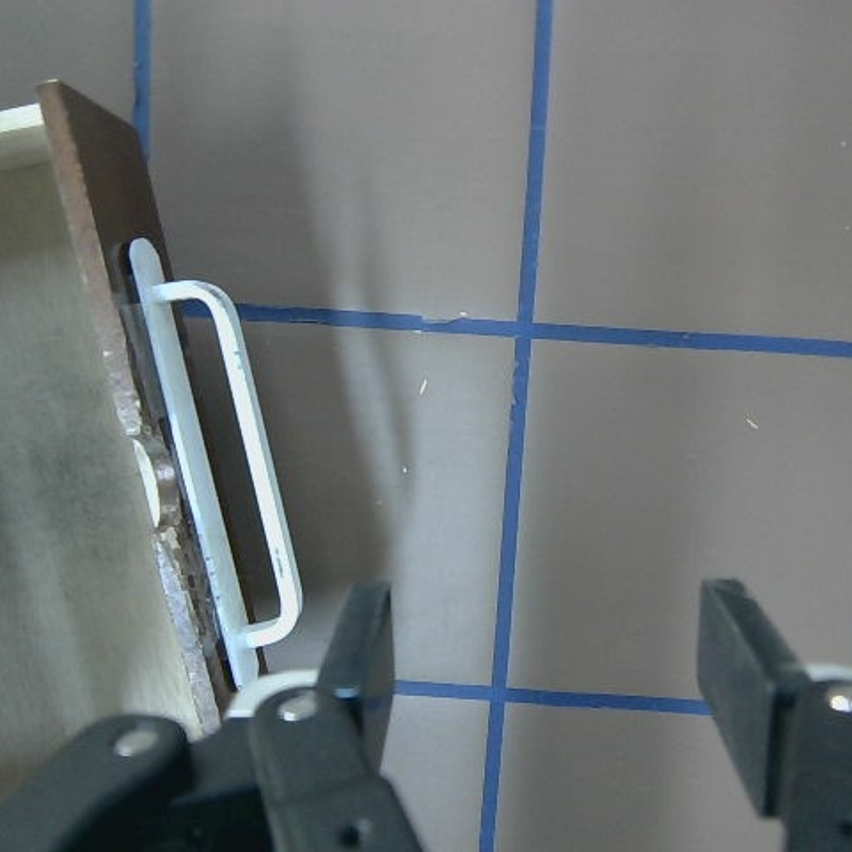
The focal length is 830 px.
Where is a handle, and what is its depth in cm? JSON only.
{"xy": [244, 638], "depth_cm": 36.8}
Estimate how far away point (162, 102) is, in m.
0.490
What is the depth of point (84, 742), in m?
0.102
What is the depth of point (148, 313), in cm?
34.6
